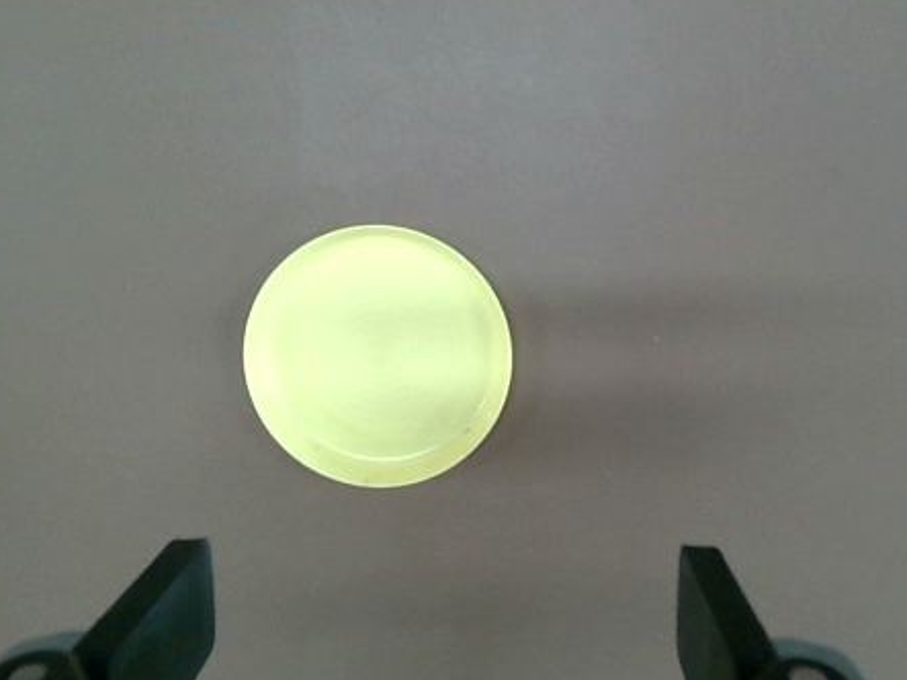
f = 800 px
**Question:** Could you tell me the width of the yellow plate located at (379,351)? Roughly is fine. Tell me briefly.
**Answer:** The estimated width of the yellow plate located at (379,351) is 18 centimetres.

**Question:** Estimate depth: the yellow plate located at (379,351). Roughly is fine. Tell me briefly.
**Answer:** Along the camera's viewing axis, the yellow plate located at (379,351) is 56 centimetres out.

